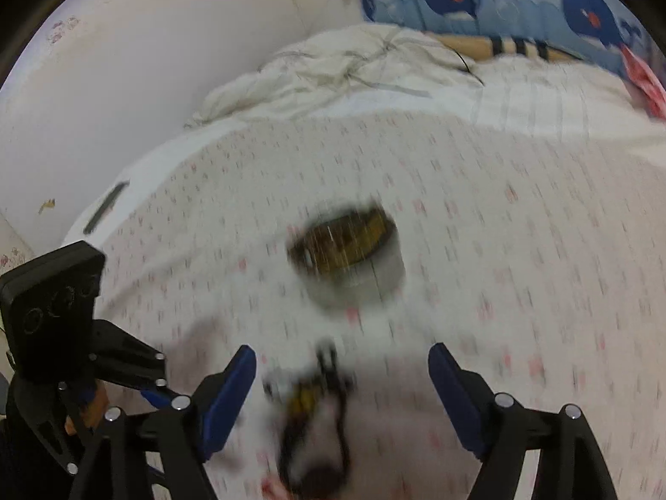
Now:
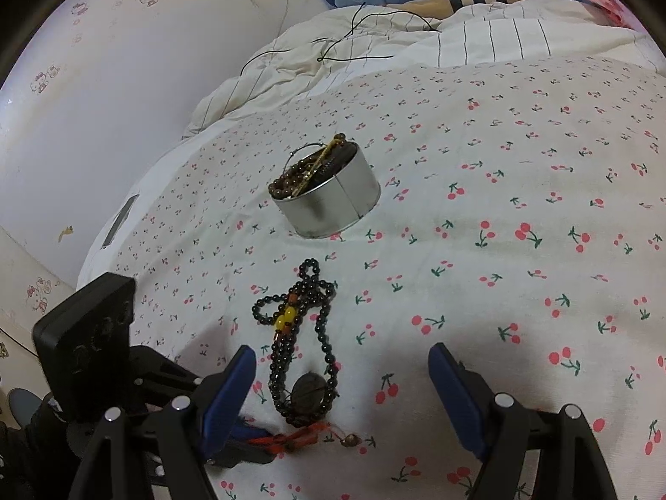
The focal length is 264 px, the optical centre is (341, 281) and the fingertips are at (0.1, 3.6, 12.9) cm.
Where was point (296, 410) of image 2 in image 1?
[308, 493]
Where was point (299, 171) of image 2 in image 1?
[326, 238]
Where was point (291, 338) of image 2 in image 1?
[304, 425]
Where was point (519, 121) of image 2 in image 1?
[553, 230]
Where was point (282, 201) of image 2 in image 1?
[300, 263]
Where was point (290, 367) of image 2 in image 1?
[301, 452]
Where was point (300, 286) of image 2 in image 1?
[318, 379]
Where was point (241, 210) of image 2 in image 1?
[244, 245]
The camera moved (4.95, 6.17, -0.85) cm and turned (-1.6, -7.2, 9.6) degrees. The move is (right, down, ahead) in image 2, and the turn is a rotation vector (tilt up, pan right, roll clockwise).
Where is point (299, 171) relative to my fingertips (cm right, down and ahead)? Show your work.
Same point in image 1: (326, 238)
Lens distortion: too large to triangulate
Estimated depth ≈ 24.5 cm
Right of the camera ≈ -4.3 cm
Down from the camera ≈ -11.0 cm
From the fingertips = (right, down, depth) - fingertips = (-4.3, -11.0, 24.5) - (0.1, 3.6, 12.9) = (-4.4, -14.6, 11.6) cm
Between the fingers? no
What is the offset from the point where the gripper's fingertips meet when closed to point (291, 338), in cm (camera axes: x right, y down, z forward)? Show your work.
Same point in image 1: (304, 425)
Lens distortion: too large to triangulate
Estimated depth ≈ 18.6 cm
Right of the camera ≈ -3.7 cm
Down from the camera ≈ 4.1 cm
From the fingertips = (right, down, depth) - fingertips = (-3.7, 4.1, 18.6) - (0.1, 3.6, 12.9) = (-3.8, 0.5, 5.7) cm
Between the fingers? no
